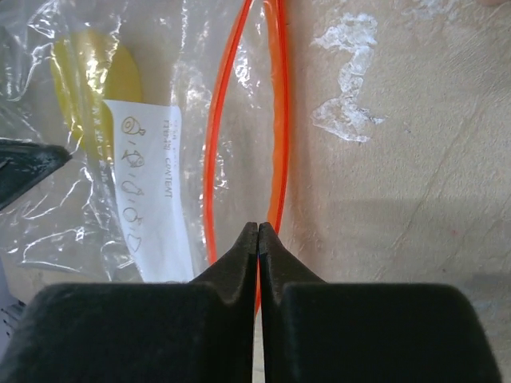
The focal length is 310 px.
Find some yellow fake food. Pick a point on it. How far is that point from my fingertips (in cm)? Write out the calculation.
Where the fingertips would meet: at (258, 229), depth ≈ 15.0 cm
Yellow fake food: at (94, 69), depth ≈ 22.7 cm
Ahead = object depth − fingertip depth = 22.7 − 15.0 = 7.7 cm
Right of the fingertips ≈ -12.0 cm
Down from the fingertips ≈ -10.8 cm
Straight-line distance = √(ahead² + right² + down²) = √(7.7² + (-12.0)² + (-10.8)²) = 17.9 cm
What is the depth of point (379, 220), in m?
0.156
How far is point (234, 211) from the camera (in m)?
0.216
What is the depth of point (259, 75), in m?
0.183
